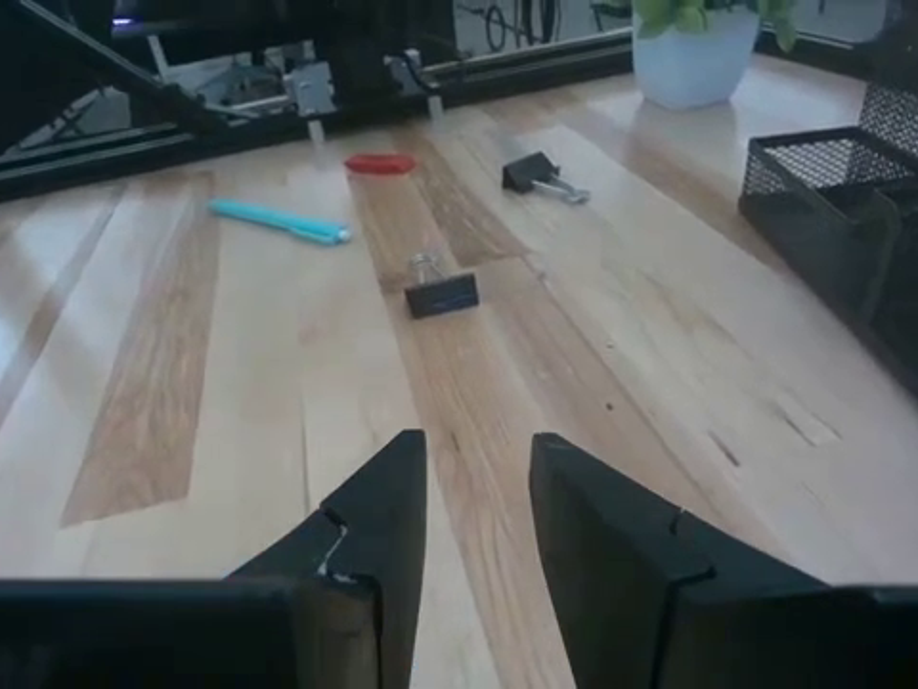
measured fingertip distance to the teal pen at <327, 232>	0.29 metres
